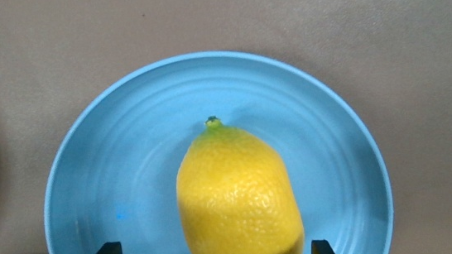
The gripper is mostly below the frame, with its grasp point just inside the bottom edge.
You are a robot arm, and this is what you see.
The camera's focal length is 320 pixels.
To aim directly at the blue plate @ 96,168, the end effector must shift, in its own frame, up.
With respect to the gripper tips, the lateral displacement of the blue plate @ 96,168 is 7.2 cm left.
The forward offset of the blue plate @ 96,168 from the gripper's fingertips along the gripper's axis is 2.7 cm.
